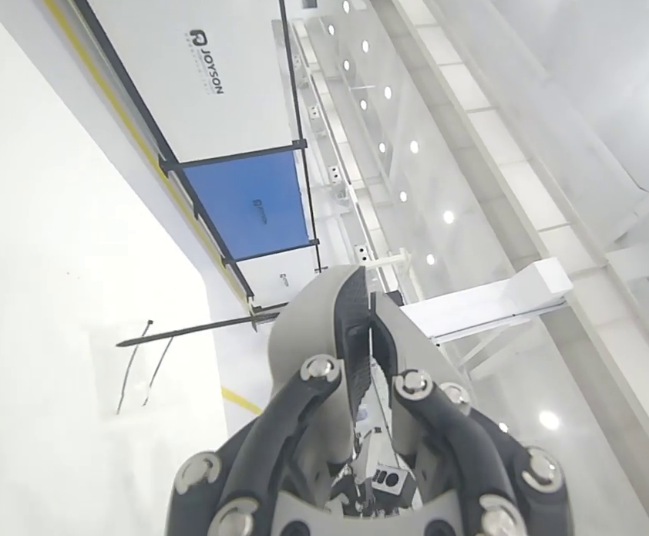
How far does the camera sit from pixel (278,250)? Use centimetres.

Roughly 278.0cm.

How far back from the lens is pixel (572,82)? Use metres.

2.959m, roughly.

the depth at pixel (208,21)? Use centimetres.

About 160.5cm.

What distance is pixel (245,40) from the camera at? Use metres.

Pixel (245,40) sits about 1.671m away.

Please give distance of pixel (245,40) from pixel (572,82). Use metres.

Close to 3.027m.

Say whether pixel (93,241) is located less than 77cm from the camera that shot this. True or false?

true

